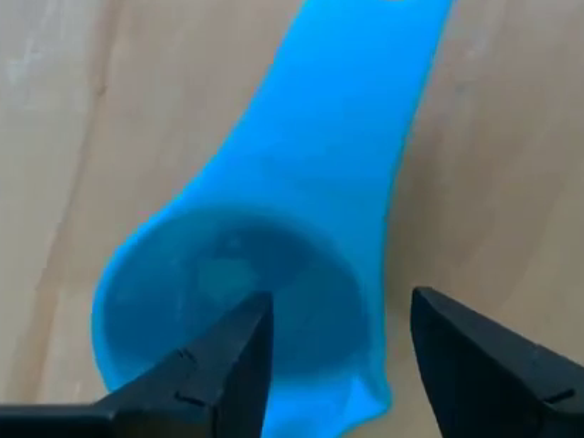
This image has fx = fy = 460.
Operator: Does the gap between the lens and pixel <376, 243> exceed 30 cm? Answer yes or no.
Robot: No.
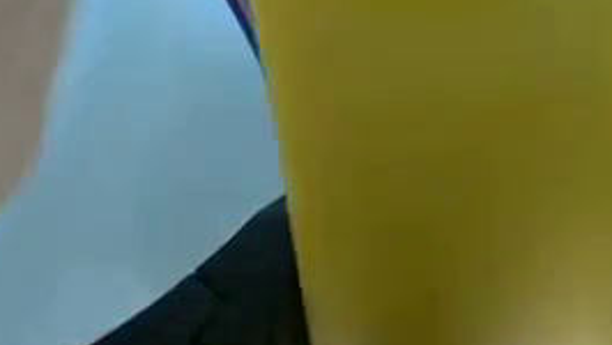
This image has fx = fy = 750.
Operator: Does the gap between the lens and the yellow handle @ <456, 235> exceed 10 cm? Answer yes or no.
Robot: No.
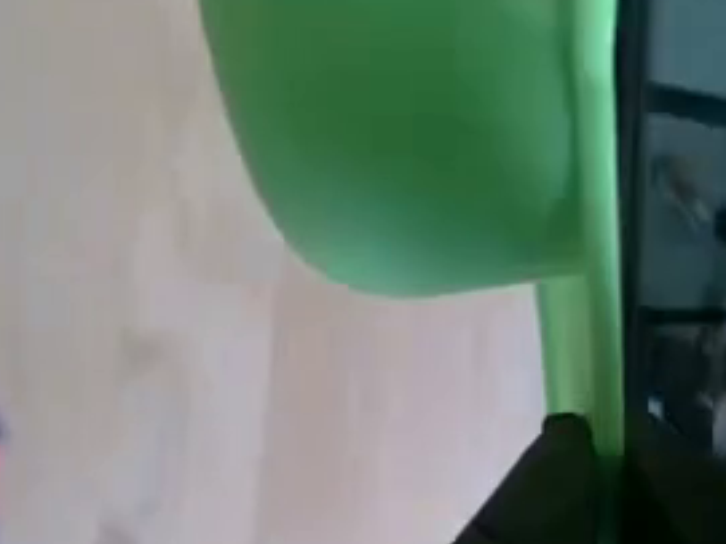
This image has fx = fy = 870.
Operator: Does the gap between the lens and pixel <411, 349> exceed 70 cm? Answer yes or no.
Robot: No.
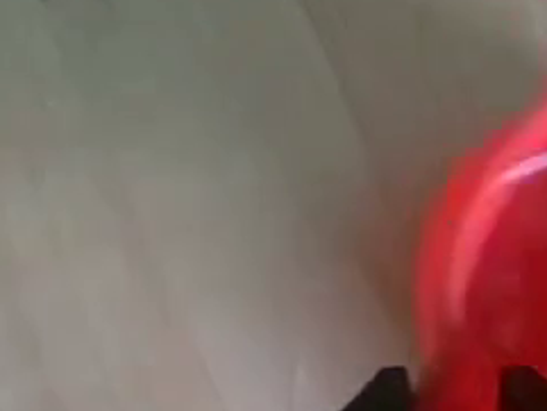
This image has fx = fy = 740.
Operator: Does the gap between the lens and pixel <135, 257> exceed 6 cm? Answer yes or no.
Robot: Yes.
